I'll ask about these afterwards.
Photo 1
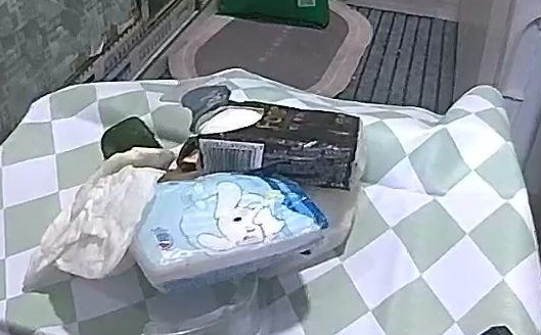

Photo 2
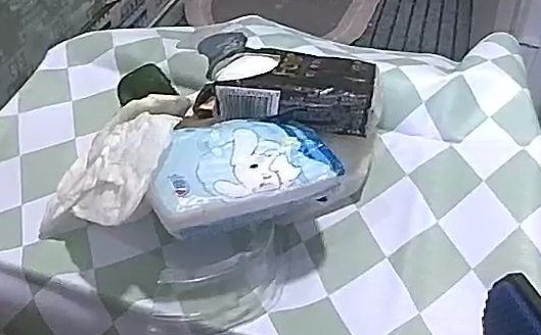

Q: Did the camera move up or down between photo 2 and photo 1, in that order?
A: up
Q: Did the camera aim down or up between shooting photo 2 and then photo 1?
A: up
